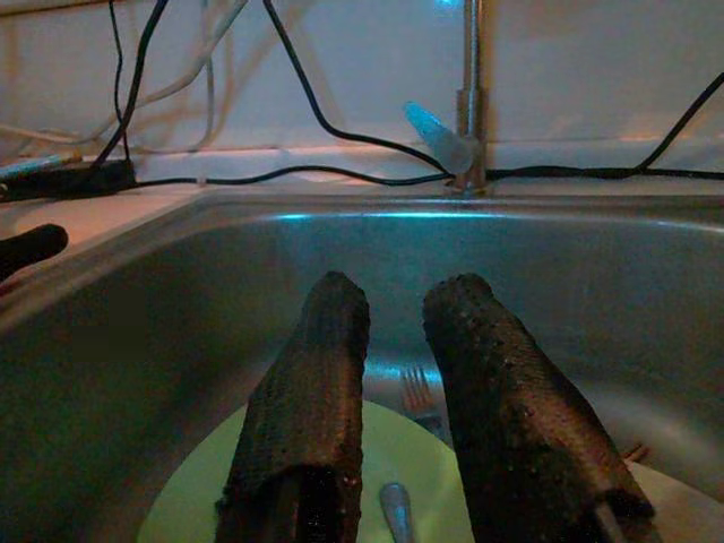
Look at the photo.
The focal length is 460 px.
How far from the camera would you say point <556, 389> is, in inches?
Looks like 2.6 inches.
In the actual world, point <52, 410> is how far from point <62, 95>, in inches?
Roughly 16.3 inches.
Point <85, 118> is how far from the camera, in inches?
Maybe 20.8 inches.
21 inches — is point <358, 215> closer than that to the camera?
Yes.
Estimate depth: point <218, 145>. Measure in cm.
Looks like 51.5 centimetres.
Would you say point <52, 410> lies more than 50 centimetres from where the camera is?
No.
